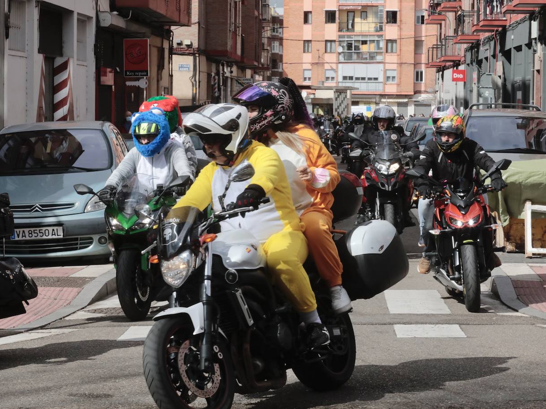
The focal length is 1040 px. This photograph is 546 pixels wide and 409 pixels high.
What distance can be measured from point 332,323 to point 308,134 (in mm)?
1200

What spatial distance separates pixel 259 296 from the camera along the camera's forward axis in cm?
499

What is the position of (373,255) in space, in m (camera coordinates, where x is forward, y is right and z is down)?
(5.77, 0.56, 0.28)

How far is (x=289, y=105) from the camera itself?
6.08m

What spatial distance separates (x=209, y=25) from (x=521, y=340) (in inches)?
1808

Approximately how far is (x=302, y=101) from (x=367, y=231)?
106cm

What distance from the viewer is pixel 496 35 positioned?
38.6 meters

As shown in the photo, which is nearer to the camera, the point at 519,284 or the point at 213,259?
the point at 213,259

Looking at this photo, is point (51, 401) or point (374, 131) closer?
point (51, 401)

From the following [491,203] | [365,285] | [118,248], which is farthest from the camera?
[491,203]

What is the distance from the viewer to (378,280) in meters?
5.81

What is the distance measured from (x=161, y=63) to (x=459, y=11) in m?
18.4

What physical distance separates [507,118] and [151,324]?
8.20 meters

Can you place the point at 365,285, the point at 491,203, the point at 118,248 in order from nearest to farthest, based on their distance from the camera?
the point at 365,285 < the point at 118,248 < the point at 491,203

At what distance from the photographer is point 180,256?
4.57m

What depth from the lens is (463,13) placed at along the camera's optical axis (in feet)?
152

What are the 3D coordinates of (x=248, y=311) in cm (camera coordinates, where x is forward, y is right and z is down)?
(488, -11, 50)

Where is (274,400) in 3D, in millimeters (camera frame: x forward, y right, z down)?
(5485, 9, 1034)

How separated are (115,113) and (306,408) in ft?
90.1

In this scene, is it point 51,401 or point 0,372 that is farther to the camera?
point 0,372

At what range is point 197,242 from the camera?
4.60m

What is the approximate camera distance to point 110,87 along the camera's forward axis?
30.6 metres

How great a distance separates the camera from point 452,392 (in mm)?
5559
